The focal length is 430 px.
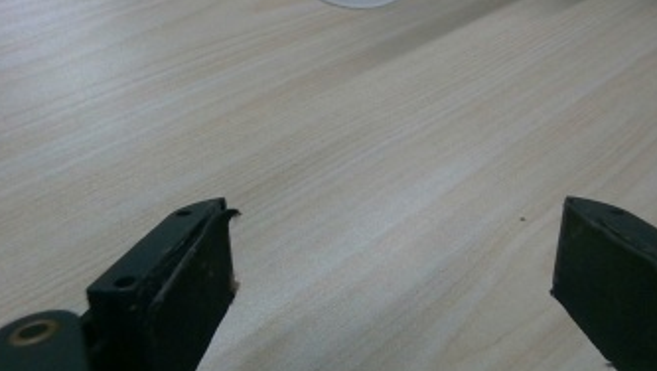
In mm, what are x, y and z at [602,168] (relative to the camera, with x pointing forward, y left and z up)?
(171, -115, 7)

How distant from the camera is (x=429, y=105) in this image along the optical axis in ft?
0.611

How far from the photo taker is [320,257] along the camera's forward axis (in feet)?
0.473

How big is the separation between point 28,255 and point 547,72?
22.5 cm

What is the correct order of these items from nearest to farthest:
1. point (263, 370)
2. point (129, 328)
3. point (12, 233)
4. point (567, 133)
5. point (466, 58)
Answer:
point (129, 328) < point (263, 370) < point (12, 233) < point (567, 133) < point (466, 58)

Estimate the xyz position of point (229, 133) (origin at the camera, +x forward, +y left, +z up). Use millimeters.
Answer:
(172, 38, 21)

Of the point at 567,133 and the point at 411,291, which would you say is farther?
the point at 567,133

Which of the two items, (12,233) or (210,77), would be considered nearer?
(12,233)

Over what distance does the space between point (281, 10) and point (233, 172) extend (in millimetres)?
101

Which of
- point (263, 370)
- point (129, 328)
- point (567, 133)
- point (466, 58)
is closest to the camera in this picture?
point (129, 328)

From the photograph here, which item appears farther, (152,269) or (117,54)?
(117,54)

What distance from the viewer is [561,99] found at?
193mm

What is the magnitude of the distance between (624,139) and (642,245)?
0.487 feet

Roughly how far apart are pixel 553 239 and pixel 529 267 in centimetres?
1.6

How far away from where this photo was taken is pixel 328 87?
189mm

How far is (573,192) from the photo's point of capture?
163mm

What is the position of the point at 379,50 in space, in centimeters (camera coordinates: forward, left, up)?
(20.6, -2.5, 6.5)

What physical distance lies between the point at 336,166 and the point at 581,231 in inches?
4.02

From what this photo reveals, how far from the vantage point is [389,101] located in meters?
0.186

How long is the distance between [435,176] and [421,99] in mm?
42

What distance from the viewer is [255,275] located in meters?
0.140

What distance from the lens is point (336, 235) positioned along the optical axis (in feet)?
0.488

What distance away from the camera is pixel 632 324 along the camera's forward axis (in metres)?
0.065
